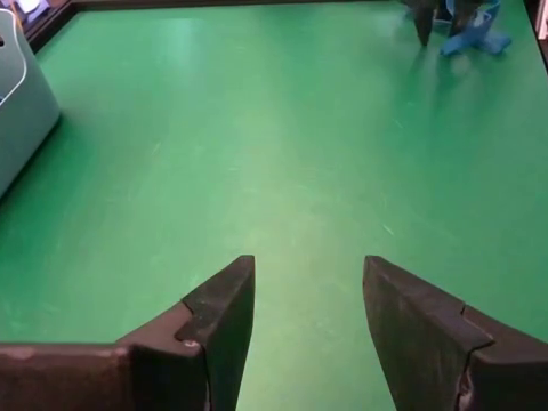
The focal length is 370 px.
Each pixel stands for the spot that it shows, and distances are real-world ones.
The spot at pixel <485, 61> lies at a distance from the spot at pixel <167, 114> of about 374 millimetres.
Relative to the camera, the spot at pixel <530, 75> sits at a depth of 405 millimetres.
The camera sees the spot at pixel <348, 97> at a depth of 417 millimetres.
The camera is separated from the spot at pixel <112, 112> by 453 millimetres.
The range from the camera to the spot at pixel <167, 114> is 439 millimetres.
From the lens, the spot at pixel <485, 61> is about 429 millimetres away.
